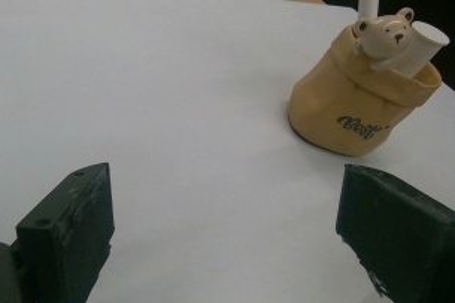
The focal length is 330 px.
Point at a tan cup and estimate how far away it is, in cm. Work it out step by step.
Position in the image: (351, 100)
Endpoints: (321, 61), (394, 125)
Apparent size = √((394 − 321)² + (125 − 61)²) = 97 px
Real size ≈ 7.2 cm
Depth = focal length × real size / apparent size = 330 × 7.2 / 97 = 24.5 cm
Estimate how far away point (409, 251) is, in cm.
7.3
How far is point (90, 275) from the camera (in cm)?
8.1
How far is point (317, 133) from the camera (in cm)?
25.4
